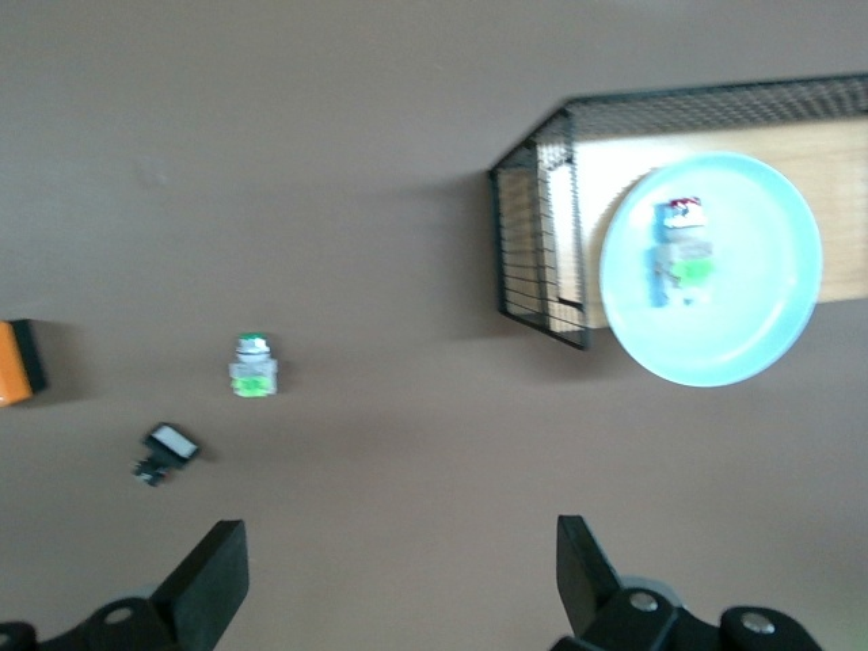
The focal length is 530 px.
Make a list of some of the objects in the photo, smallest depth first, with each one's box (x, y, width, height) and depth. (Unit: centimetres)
black wire basket: [488, 73, 380, 276]; 36.5 cm
small clear bottle: [654, 197, 61, 110]; 40.3 cm
light blue plate: [601, 152, 221, 235]; 43.7 cm
orange and black box: [0, 320, 47, 87]; 50.3 cm
small black object: [133, 423, 66, 64]; 53.7 cm
small clear bottle: [229, 332, 49, 65]; 53.7 cm

